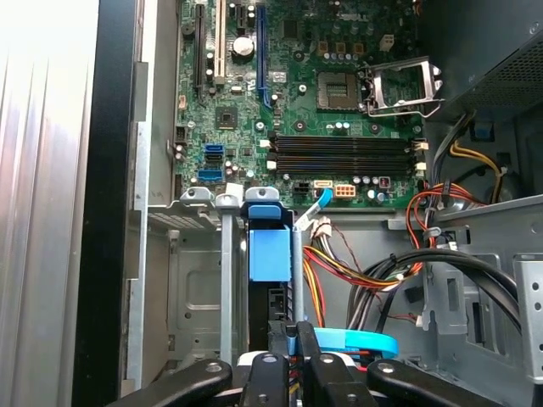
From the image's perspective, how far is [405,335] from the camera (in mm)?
327

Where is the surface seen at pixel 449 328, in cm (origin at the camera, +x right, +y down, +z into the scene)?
(14.6, 9.9, 27.2)

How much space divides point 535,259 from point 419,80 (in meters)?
0.207

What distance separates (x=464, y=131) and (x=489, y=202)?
7.3cm

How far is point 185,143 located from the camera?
316 mm

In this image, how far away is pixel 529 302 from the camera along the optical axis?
173mm

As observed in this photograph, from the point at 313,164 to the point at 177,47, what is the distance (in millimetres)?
183

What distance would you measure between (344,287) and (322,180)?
107 millimetres

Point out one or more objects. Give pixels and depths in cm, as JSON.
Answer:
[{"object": "motherboard", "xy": [297, 102], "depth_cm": 33.7}]

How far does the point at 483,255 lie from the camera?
252mm

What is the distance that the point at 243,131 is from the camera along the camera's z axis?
32.9 centimetres

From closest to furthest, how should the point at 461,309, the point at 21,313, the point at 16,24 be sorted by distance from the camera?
the point at 461,309, the point at 21,313, the point at 16,24

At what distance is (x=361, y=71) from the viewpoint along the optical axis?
13.58 inches

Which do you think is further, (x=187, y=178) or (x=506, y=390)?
(x=187, y=178)

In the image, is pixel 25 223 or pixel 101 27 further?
pixel 25 223

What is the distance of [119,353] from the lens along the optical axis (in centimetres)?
14.5

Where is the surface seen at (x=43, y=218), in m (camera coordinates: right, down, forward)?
(-0.220, 0.010, 0.321)

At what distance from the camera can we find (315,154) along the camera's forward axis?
1.075 feet
